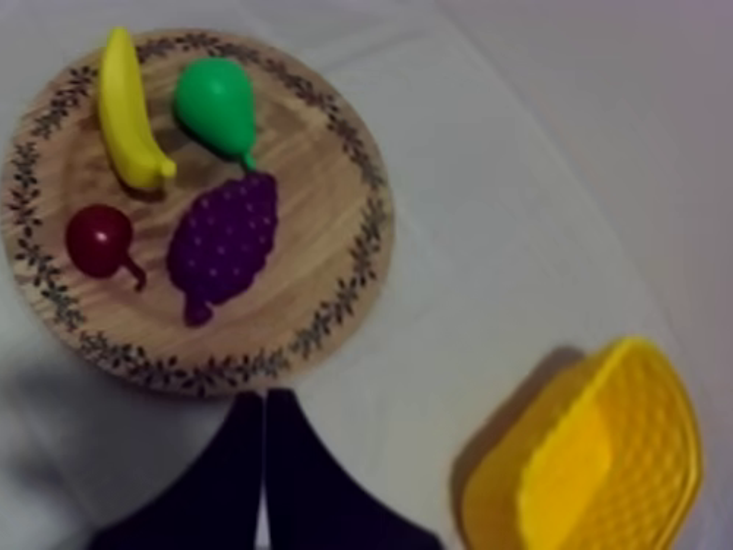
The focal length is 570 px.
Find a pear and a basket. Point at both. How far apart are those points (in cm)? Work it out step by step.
Pear: pixel (215, 107), depth ≈ 41.8 cm
Basket: pixel (599, 467), depth ≈ 48.2 cm
Gap in the image plane ≈ 48.4 cm
Depth gap = 48.2 - 41.8 = 6.4 cm
Total distance = √(gap in the image plane² + depth gap²) = √(48.4² + 6.4²) = 48.8 cm
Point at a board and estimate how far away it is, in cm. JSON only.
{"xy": [324, 173], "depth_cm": 47.3}
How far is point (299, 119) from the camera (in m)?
0.484
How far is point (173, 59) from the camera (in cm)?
46.8
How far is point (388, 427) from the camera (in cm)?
42.8
